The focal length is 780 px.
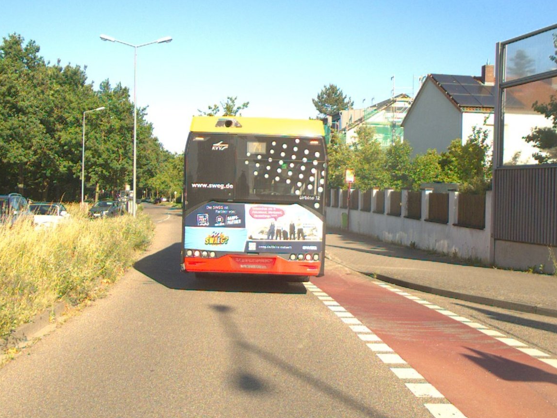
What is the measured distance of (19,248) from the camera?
11899mm

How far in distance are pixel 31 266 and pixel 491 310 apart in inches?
295

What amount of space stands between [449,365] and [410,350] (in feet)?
3.10

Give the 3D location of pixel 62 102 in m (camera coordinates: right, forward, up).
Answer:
(-21.06, 75.33, 9.85)

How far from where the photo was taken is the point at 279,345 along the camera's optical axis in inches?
351

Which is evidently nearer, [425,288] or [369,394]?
[369,394]

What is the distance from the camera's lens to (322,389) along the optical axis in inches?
270

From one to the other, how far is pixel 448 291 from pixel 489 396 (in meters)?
8.81

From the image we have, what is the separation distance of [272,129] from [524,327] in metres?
5.09

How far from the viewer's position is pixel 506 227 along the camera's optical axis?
1987 centimetres

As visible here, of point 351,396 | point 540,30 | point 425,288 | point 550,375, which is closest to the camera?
point 351,396

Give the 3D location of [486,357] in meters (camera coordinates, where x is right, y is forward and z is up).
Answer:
(2.26, 8.50, -1.54)

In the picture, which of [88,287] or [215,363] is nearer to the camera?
[215,363]

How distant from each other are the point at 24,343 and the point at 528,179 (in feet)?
45.3

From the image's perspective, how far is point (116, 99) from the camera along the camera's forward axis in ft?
236

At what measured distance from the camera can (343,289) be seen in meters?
15.6

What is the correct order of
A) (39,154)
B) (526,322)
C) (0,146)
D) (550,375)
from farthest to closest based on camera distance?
(39,154), (0,146), (526,322), (550,375)

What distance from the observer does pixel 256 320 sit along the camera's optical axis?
10863 millimetres

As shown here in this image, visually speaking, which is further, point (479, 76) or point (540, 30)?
point (479, 76)

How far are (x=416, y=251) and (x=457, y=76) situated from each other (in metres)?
19.3

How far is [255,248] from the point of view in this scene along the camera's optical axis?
13256mm

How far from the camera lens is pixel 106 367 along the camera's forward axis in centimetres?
750

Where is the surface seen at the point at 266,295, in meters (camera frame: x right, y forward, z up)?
(-0.22, 13.93, -1.48)
